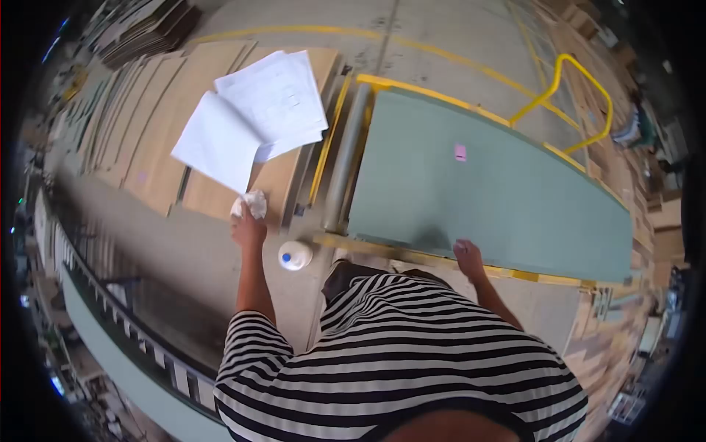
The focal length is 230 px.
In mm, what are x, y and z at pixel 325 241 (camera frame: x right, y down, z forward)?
(-101, 101, 729)

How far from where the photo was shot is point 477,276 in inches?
18.63

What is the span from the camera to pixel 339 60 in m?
0.785

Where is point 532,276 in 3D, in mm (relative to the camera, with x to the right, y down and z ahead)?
(796, 297, 755)

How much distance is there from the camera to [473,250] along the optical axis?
1.734 feet

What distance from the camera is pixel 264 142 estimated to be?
0.670 metres

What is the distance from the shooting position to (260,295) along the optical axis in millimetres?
410

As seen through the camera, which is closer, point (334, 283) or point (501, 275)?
point (334, 283)

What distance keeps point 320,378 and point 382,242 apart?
1.846ft

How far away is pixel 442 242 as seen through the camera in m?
0.685

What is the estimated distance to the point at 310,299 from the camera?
133.1 centimetres

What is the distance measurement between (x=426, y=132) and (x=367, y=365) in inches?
27.93

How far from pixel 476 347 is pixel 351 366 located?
12.2 centimetres

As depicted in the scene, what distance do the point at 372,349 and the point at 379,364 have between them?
2.4 cm

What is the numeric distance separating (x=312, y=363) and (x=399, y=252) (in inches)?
22.31

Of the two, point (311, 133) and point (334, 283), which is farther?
point (311, 133)

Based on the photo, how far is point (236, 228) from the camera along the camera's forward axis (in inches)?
20.98

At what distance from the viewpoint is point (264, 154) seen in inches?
26.34

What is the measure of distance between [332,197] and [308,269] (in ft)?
2.312

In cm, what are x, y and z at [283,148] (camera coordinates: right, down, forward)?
(-23.4, -19.8, 68.3)
